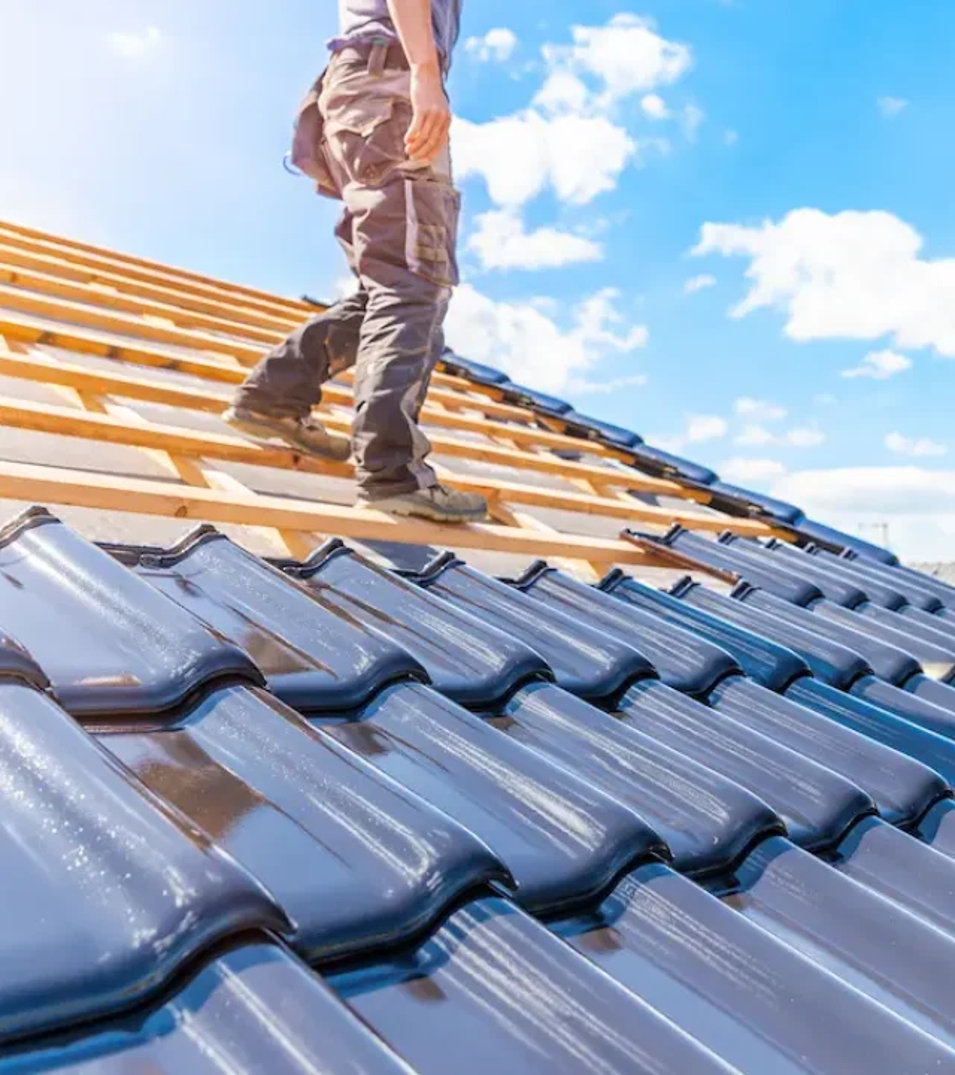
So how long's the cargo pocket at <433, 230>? 0.20 m
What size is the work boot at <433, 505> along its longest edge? 0.25 m
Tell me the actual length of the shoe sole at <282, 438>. 0.28 m
